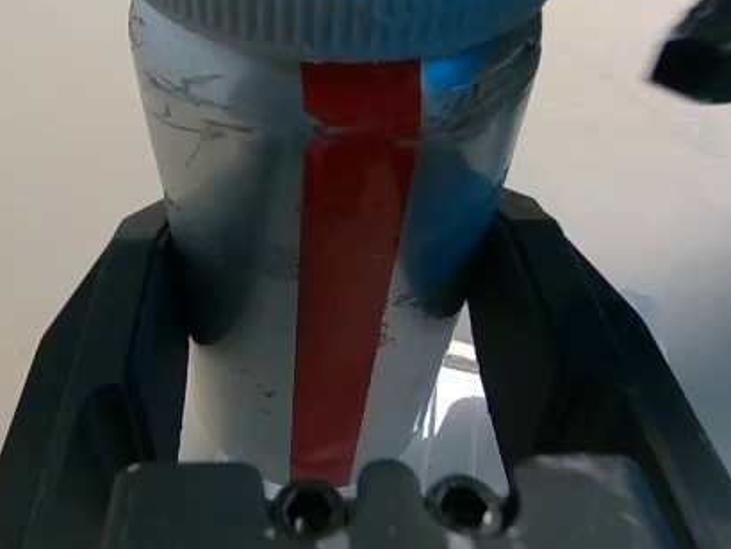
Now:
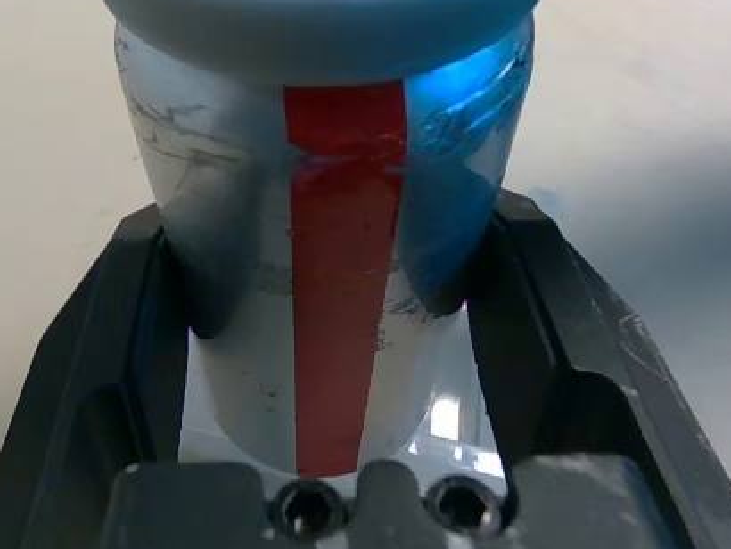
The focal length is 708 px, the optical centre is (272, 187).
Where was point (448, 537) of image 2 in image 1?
on the gripper
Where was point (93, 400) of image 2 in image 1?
on the gripper
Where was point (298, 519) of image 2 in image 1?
on the gripper
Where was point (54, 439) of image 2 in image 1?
on the gripper
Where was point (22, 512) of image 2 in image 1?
on the gripper
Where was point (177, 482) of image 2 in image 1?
on the gripper
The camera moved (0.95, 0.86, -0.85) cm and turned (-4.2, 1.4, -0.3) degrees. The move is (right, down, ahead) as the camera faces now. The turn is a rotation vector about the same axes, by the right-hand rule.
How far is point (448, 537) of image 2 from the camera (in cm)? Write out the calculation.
In image 1: it moves with the camera, so can't triangulate
Depth: about 5.7 cm
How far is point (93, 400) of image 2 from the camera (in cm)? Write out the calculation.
In image 1: it moves with the camera, so can't triangulate
Depth: about 7.7 cm
